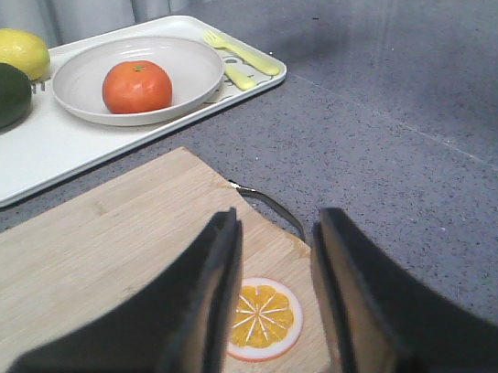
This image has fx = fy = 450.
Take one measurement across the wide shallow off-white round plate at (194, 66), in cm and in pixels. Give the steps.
Real span: about 19.2 cm
Opposite edges: (53, 89), (222, 72)
Span in the image = sqrt((222 - 53)^2 + (89 - 72)^2) = 170 px
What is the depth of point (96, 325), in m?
0.069
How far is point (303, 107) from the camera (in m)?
0.527
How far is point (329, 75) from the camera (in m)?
0.590
